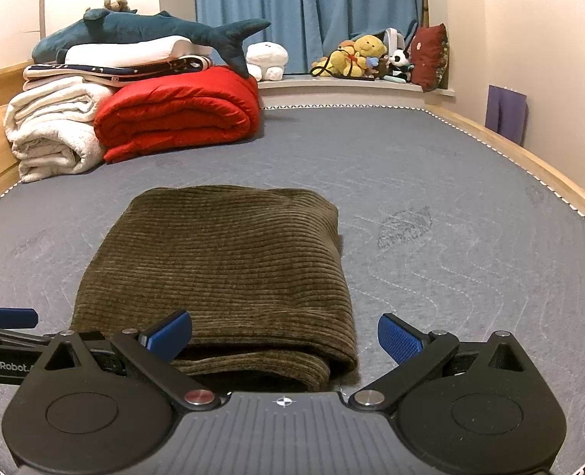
What's the z-distance of the grey mattress at (442, 173) from the camera (cm)? Reply in plain English.
Answer:
I'd say 60.5 centimetres.
How far away from the viewer does the spot at pixel (333, 248) sit (cm)? Reply in plain English.
Answer:
It's roughly 30.7 centimetres from the lens.
Let me know whether the spot at pixel (153, 369) is farther from the camera than 8.5 centimetres. True or false?
Answer:
False
Depth reading at the spot at pixel (213, 329) (cm)? Reply in plain English.
Answer:
Close to 20.3 centimetres.
Depth-wise, the spot at pixel (435, 25) or the spot at pixel (100, 226): which comes first? Reply in plain English.
Answer:
the spot at pixel (100, 226)
Is the separation between the spot at pixel (478, 204) and the camera under 40 centimetres? True or false?
Answer:
False
